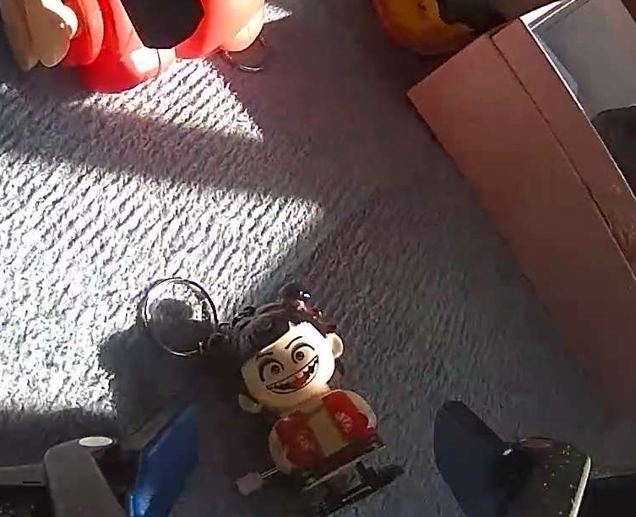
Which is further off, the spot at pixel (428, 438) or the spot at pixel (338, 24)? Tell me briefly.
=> The more distant is the spot at pixel (338, 24).
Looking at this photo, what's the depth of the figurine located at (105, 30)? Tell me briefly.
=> 168mm or so.
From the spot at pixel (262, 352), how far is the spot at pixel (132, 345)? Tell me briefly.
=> About 36mm apart.
